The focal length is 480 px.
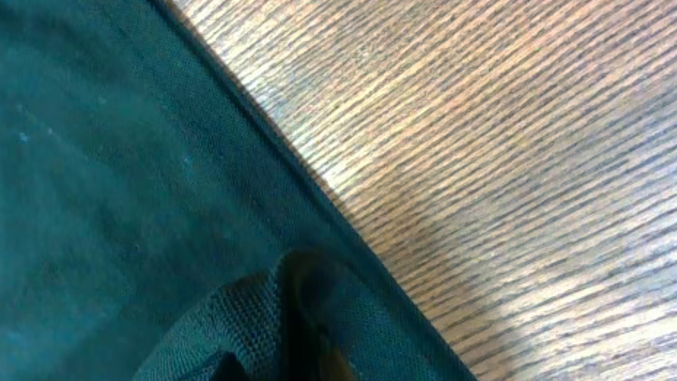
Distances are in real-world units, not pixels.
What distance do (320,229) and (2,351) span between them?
0.492 ft

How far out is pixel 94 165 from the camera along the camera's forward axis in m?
0.153

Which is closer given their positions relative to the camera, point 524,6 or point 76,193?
point 524,6

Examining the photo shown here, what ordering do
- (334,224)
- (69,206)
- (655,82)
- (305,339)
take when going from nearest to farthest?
1. (305,339)
2. (655,82)
3. (334,224)
4. (69,206)

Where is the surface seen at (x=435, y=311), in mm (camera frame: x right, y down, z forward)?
(27, 34, 137)

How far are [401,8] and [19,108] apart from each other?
0.443 feet

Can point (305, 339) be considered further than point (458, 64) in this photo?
No

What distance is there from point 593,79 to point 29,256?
190 millimetres

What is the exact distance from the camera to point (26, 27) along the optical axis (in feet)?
0.492

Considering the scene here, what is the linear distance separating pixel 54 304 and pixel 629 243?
0.606 ft

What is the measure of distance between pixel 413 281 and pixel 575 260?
0.041 meters

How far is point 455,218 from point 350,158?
0.032m

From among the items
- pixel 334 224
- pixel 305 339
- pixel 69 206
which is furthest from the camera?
pixel 69 206

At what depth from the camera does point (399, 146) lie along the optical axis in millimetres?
129

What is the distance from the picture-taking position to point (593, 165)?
0.119 meters

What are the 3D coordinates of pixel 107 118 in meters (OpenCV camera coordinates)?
(-0.076, -0.023, 0.148)

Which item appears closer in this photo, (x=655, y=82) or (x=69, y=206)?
(x=655, y=82)

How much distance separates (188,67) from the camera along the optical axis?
138mm

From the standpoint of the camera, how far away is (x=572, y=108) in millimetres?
117

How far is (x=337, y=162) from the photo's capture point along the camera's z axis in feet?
0.440

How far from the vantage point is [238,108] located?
0.138 m

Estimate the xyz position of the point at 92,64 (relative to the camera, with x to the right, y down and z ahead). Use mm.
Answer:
(-81, -41, 146)

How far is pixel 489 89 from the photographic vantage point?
4.74 inches
